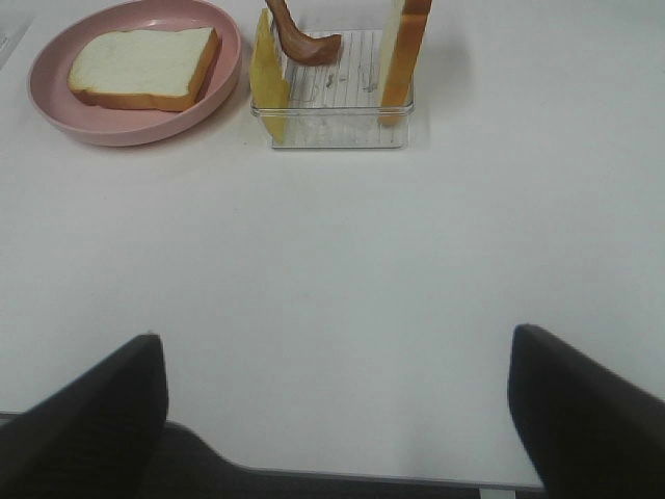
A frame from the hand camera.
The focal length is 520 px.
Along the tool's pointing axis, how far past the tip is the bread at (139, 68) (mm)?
About 414 mm along the axis.
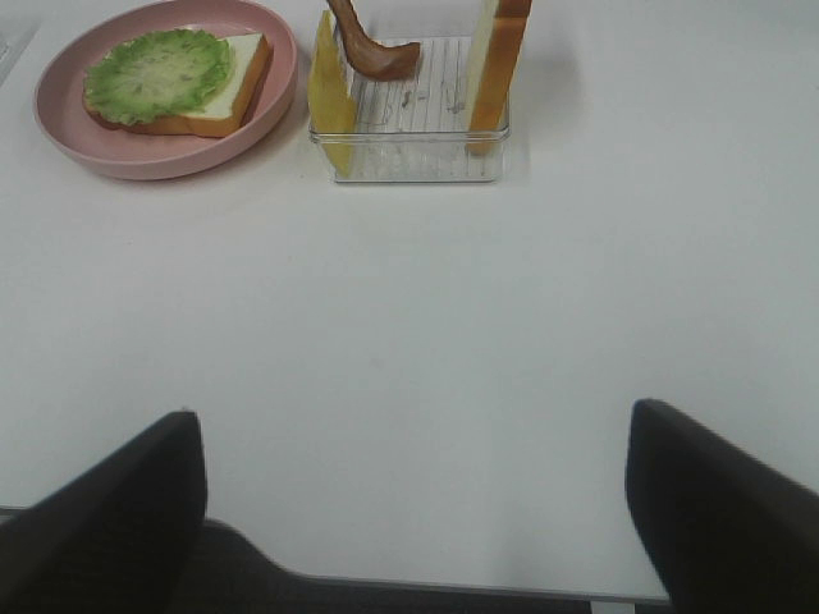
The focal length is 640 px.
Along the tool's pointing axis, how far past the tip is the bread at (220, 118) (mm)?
About 381 mm along the axis.
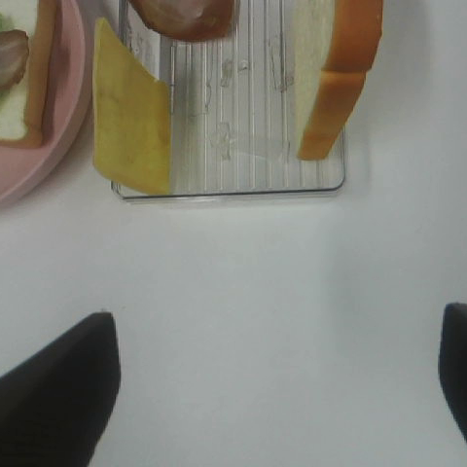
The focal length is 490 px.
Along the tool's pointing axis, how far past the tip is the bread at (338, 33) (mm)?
About 105 mm along the axis.
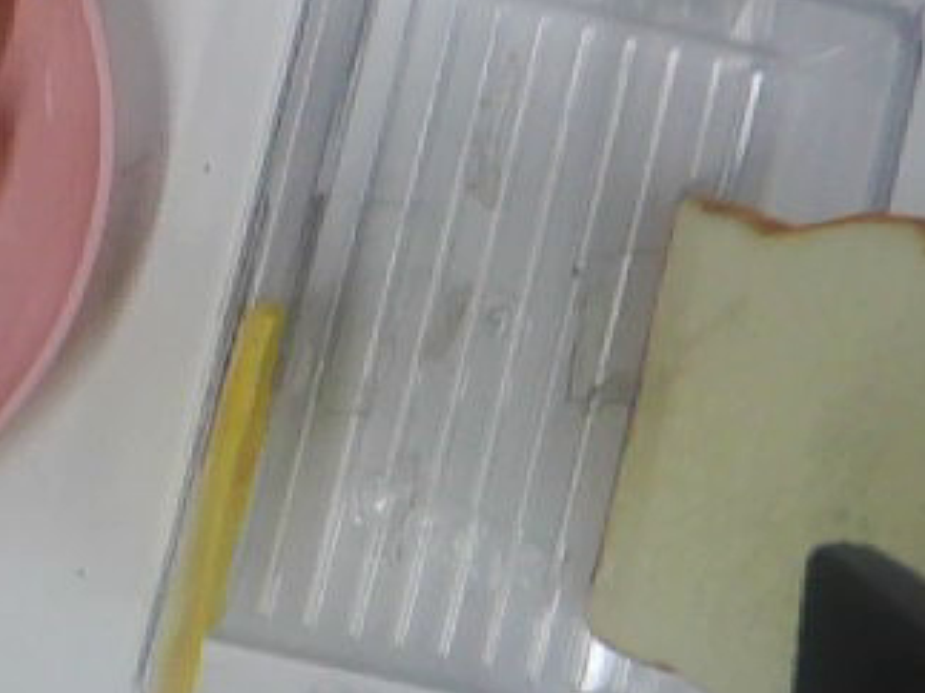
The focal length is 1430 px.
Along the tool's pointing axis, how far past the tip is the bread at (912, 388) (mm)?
About 125 mm along the axis.
